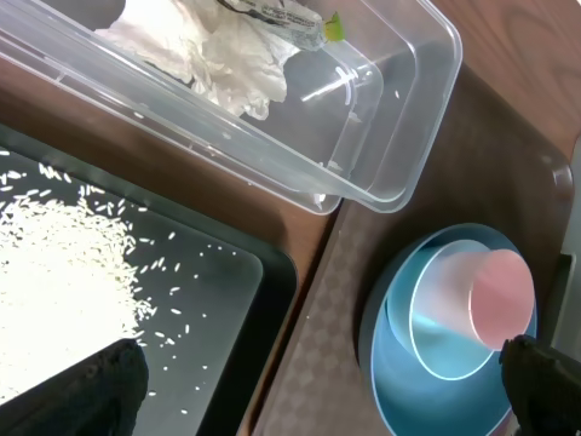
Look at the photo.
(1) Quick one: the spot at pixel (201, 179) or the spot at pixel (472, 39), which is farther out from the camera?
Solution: The spot at pixel (472, 39) is further.
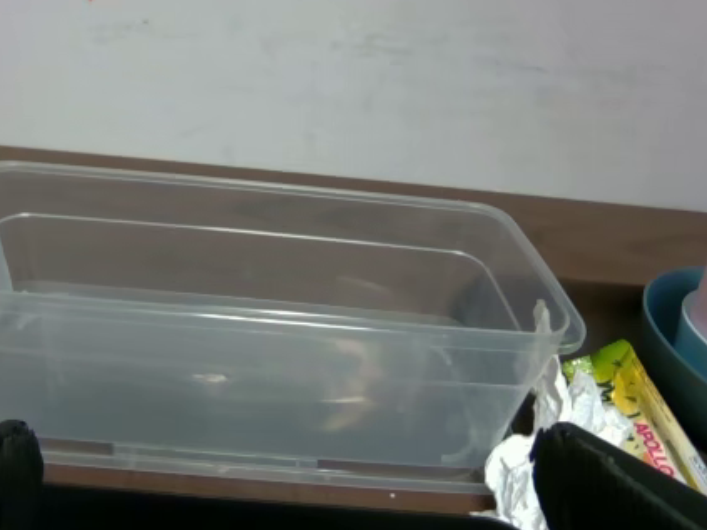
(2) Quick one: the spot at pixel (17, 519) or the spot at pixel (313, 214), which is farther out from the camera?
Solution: The spot at pixel (313, 214) is further.
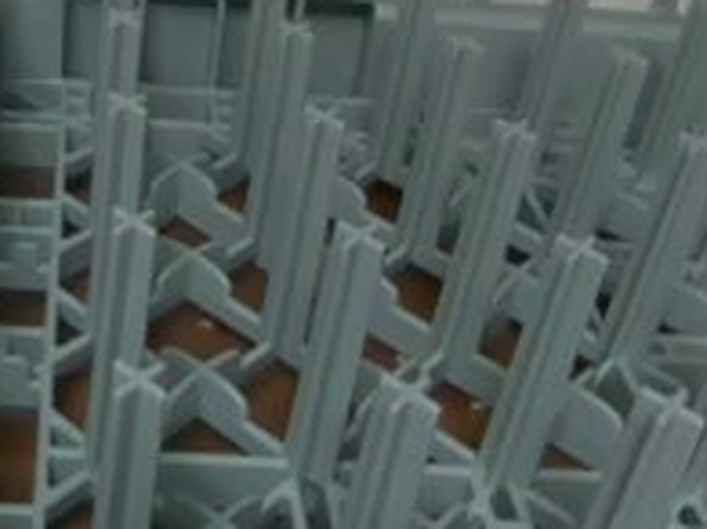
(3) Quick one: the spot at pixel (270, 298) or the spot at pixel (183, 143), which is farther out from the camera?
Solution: The spot at pixel (183, 143) is further.
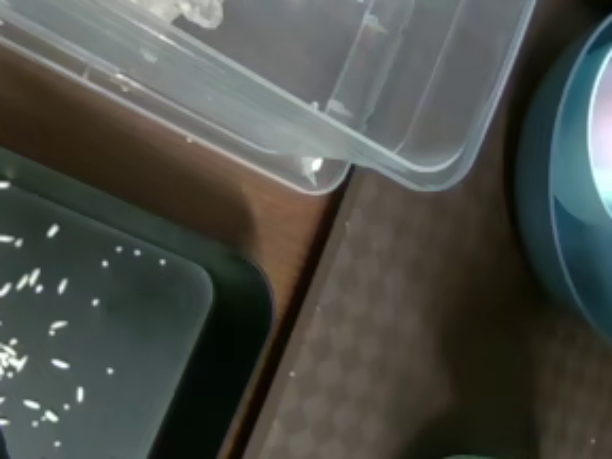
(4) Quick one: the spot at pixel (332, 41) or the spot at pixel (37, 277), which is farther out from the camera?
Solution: The spot at pixel (332, 41) is further.
